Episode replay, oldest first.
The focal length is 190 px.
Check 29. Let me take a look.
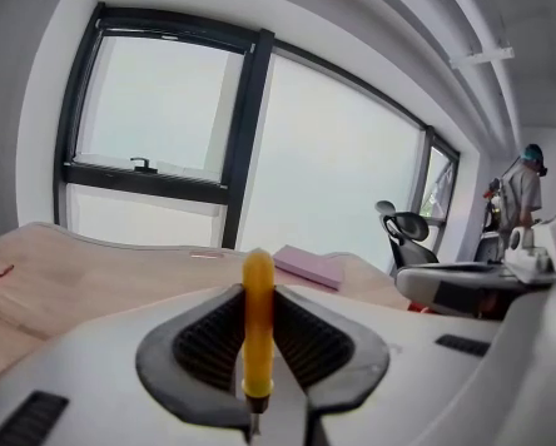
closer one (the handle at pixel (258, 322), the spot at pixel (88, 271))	The handle at pixel (258, 322)
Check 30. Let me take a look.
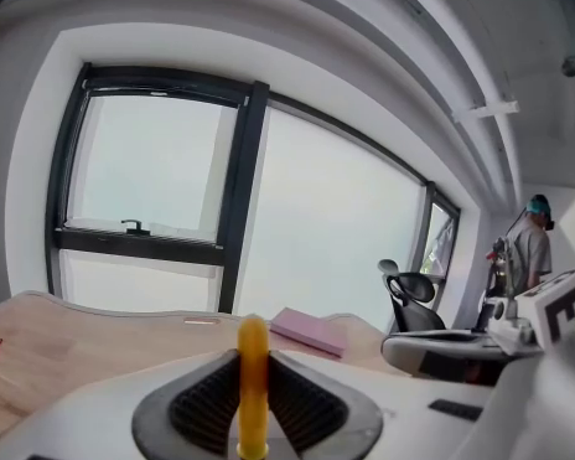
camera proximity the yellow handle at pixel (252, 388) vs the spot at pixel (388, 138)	The yellow handle at pixel (252, 388)
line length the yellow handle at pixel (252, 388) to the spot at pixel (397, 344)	12.9 cm
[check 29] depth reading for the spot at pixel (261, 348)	11.0 cm
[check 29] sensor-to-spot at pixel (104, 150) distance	66.5 cm
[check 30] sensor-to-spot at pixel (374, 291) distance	147.3 cm
